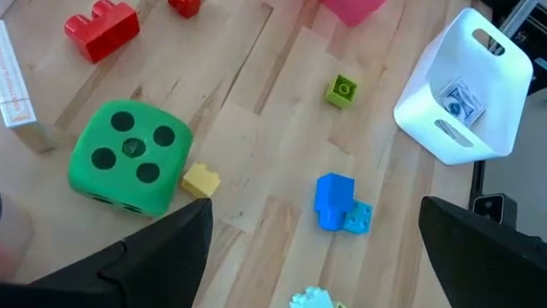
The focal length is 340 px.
Query: Give the distance from the end effector fingertips to the small yellow brick. Answer in inches.
Result: 9 inches
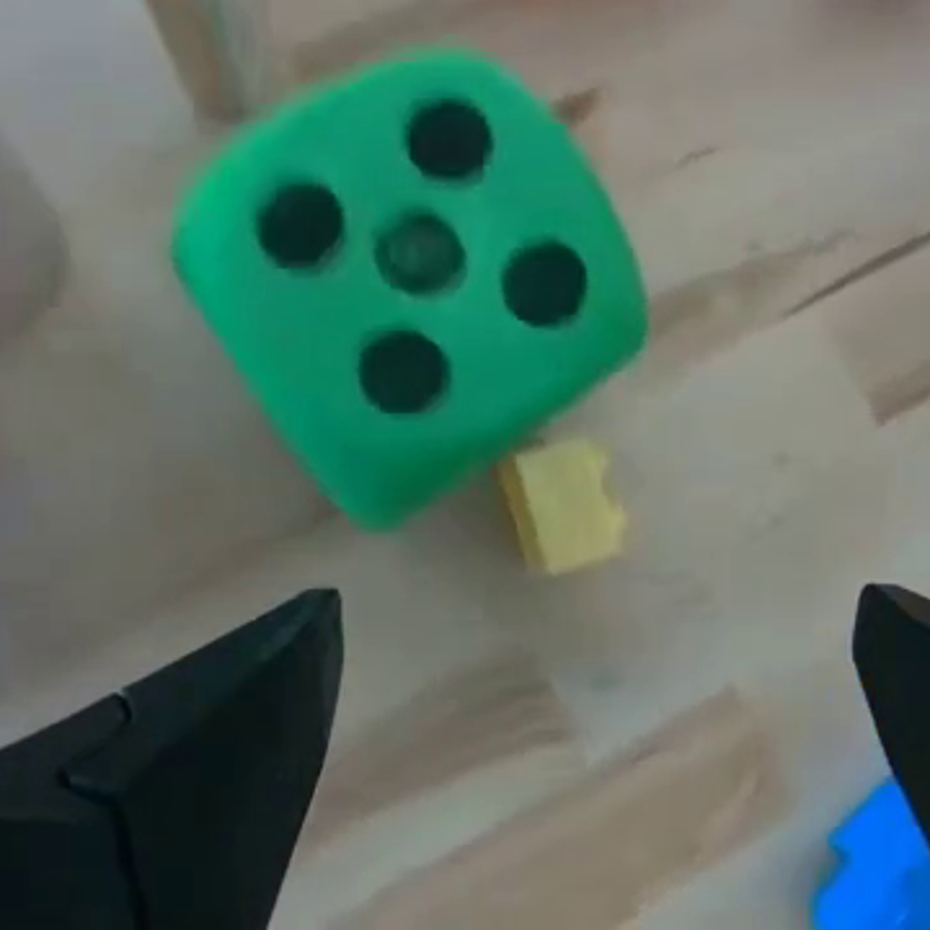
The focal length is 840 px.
Query: Give the distance from the end effector fingertips to the green black-dotted plastic die. Answer in inches.
Result: 3 inches
